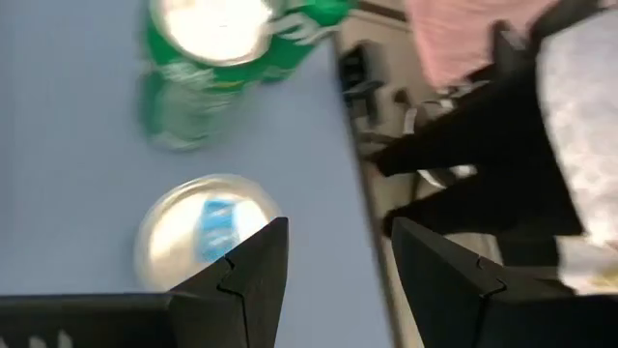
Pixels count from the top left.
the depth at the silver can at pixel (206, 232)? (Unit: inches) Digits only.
5.0
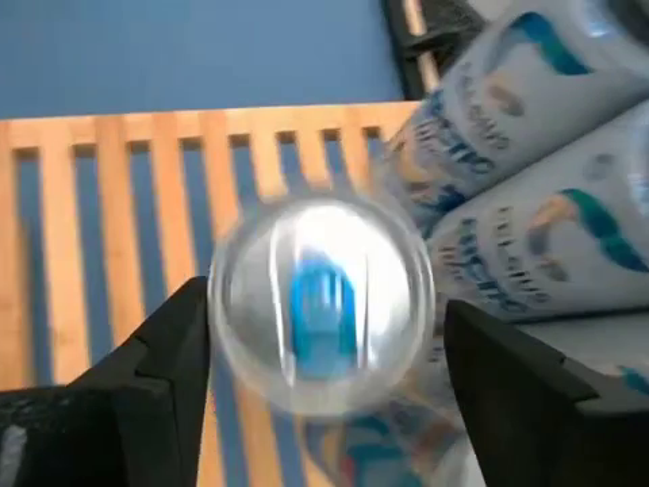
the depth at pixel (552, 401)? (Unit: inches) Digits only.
2.6
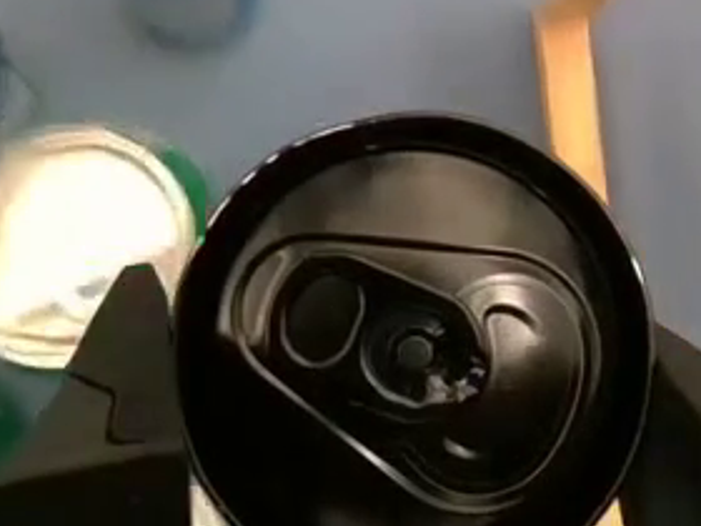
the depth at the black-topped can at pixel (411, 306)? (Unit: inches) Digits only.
3.8
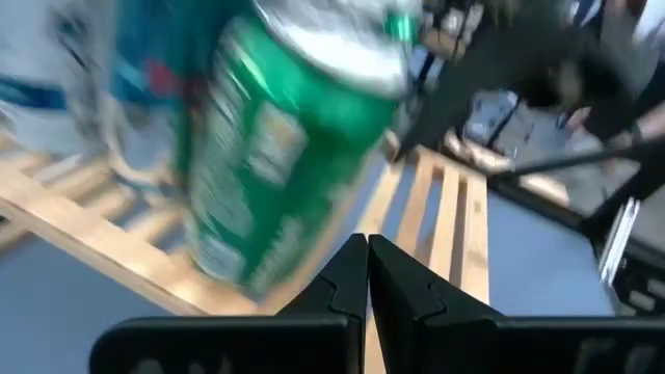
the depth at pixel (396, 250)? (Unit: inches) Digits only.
3.6
